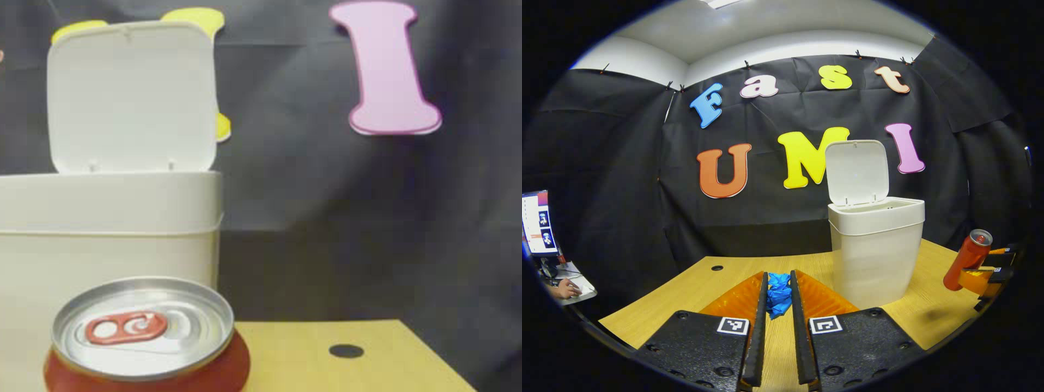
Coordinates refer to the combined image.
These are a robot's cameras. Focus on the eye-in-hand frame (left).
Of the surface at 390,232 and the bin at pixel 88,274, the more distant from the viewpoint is the surface at 390,232.
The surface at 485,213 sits 73.3 centimetres from the camera.
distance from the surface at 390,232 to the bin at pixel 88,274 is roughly 59.1 centimetres
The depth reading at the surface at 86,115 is 44.7 centimetres.
